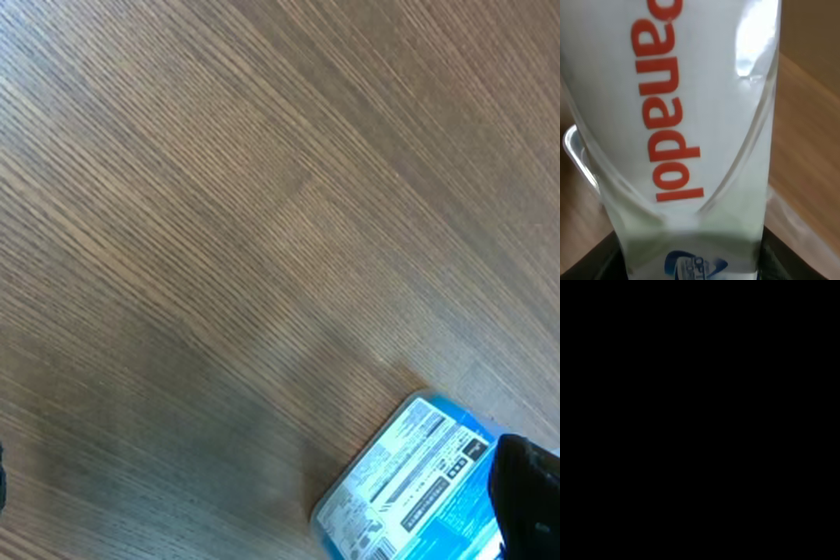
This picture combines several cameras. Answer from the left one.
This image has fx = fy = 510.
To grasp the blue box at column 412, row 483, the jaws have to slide right.
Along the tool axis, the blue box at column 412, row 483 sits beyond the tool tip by 121 millimeters.
